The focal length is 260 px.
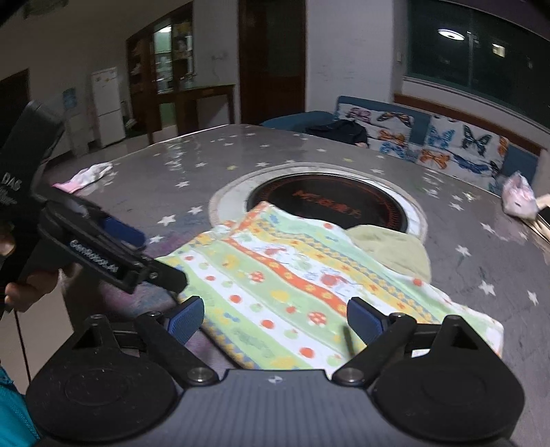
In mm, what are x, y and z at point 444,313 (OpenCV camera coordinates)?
(144, 64, 176)

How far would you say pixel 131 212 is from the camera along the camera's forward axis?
34.9 centimetres

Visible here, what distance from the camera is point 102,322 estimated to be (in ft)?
0.236

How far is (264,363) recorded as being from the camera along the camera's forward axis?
14.5cm

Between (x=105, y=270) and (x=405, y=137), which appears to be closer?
(x=105, y=270)

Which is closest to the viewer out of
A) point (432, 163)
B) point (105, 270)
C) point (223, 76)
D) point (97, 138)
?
point (105, 270)

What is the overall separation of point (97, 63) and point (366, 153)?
16.360ft

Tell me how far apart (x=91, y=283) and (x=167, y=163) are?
37.1cm

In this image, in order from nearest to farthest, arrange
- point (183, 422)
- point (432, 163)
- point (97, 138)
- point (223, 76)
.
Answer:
point (183, 422) < point (432, 163) < point (223, 76) < point (97, 138)

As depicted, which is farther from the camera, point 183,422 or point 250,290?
point 250,290

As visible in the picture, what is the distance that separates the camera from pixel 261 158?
1.727 feet

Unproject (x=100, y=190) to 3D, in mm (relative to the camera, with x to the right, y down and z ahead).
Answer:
(-355, -96, 427)

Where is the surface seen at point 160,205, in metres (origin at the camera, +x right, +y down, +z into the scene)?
(-0.175, -0.049, 0.361)

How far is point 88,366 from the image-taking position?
47 millimetres

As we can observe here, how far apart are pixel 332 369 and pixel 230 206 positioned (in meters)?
0.275

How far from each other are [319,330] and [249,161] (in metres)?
0.420

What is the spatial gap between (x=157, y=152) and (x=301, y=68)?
78.33 inches

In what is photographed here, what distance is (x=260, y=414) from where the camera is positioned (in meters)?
0.043

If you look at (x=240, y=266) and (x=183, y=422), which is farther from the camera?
(x=240, y=266)

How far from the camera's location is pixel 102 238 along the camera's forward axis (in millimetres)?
141

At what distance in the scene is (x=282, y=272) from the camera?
21.2 cm

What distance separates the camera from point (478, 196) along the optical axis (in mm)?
411

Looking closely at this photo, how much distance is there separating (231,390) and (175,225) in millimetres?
294
